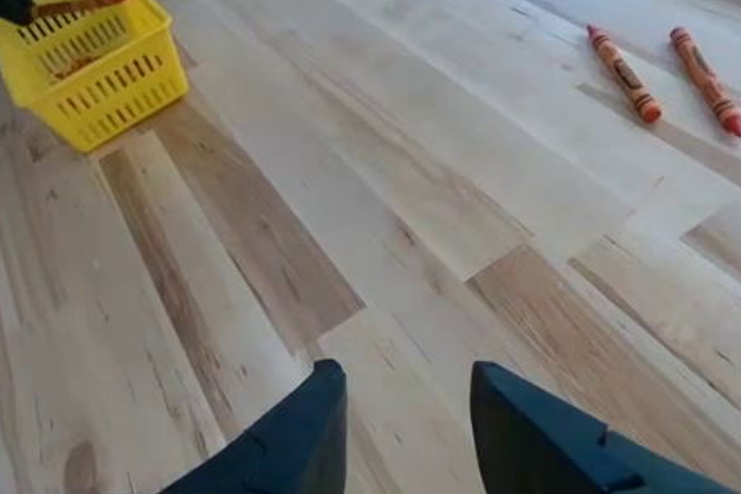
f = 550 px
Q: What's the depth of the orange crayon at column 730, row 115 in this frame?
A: 10.9 inches.
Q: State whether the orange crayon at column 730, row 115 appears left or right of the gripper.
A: Right.
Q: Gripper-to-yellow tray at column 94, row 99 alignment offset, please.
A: 7.6 inches to the left, then 1.9 inches up.
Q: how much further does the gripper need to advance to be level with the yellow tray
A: 11.4 inches.
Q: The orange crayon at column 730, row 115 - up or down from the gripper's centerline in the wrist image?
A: Up.
